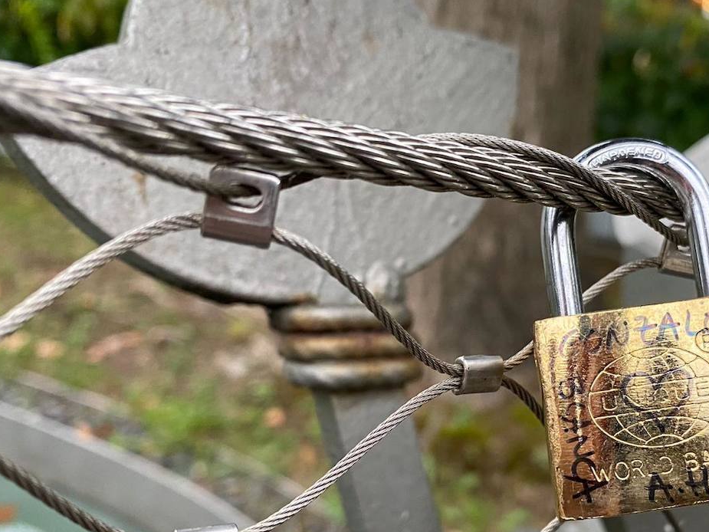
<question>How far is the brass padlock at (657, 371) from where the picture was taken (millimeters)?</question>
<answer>194mm</answer>
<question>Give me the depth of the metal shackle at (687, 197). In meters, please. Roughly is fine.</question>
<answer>0.21m</answer>
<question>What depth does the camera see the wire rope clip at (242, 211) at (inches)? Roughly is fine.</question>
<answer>7in</answer>
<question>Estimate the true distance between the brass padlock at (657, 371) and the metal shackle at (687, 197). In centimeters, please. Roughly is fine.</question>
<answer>4cm</answer>
